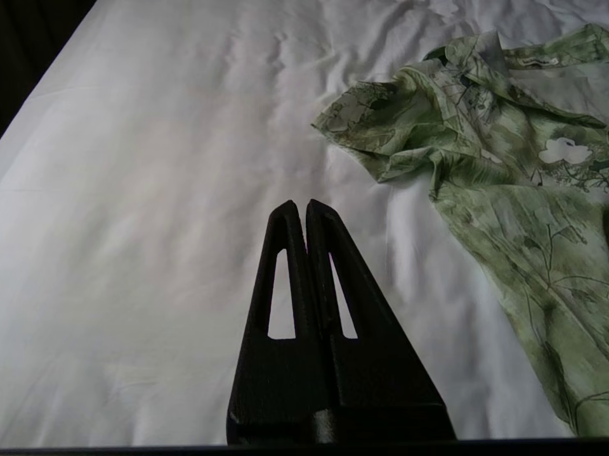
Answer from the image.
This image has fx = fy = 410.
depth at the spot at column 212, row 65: 20.4 in
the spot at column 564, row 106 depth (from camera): 21.4 in
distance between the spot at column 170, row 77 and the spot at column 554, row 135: 18.3 in
